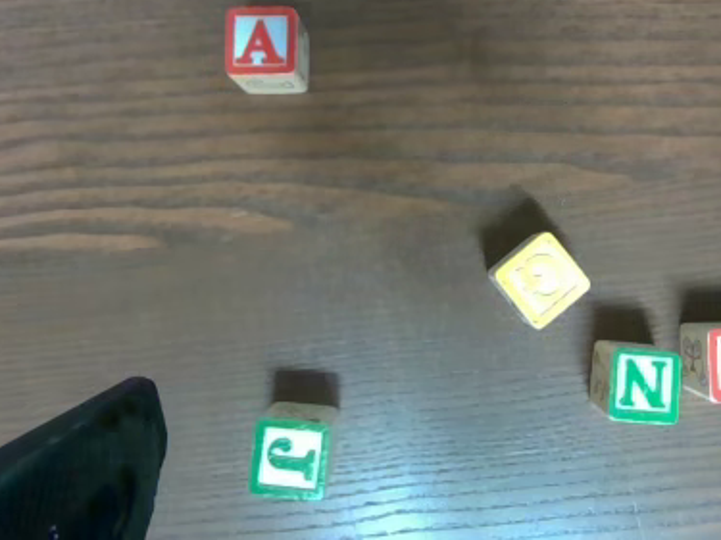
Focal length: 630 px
**To grab the yellow-faced cube seen at (539, 279), do I steer left or right?**
Right.

**How far does the green-lettered cube seen at (633, 375) sit from the gripper fingertips?**
185 mm.

